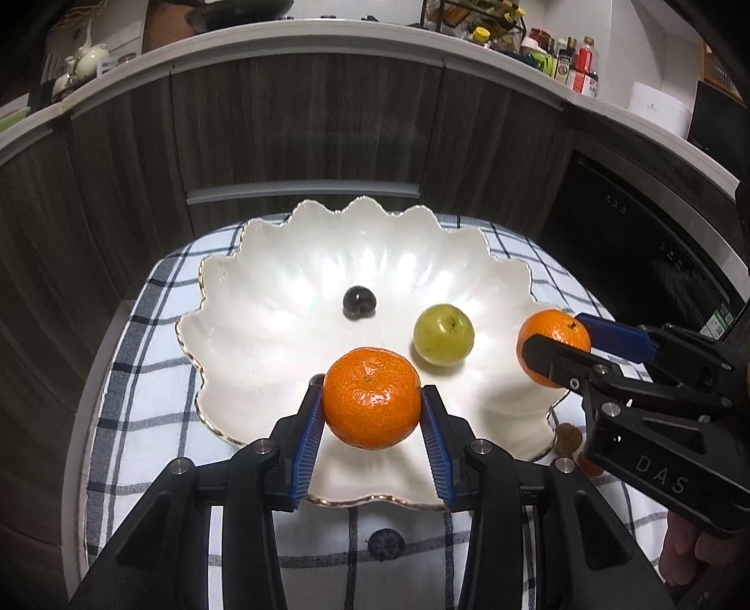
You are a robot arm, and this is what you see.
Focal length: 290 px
- width (the dark cherry at (358, 301)): 2.9 cm
- the green fruit at (443, 334) z-depth: 20.3 cm
- line length the mandarin at (372, 398) to the white scalloped bowl at (262, 338): 14.8 cm
- farther from viewpoint the white scalloped bowl at (262, 338) vs the dark berry at (385, 543): the white scalloped bowl
- viewer distance to the checked cloth at (140, 376): 18.6 cm
- the mandarin at (372, 398) range from camera: 10.4 cm
